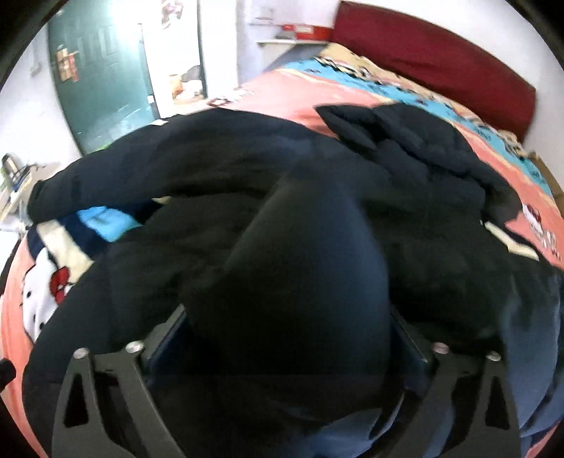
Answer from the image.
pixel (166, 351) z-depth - 7.0 cm
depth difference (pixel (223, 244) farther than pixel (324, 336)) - 7.8 cm
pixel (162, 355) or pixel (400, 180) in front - pixel (162, 355)
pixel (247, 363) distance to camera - 8.4 cm
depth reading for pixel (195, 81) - 171.3 cm
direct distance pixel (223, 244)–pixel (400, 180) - 20.7 cm
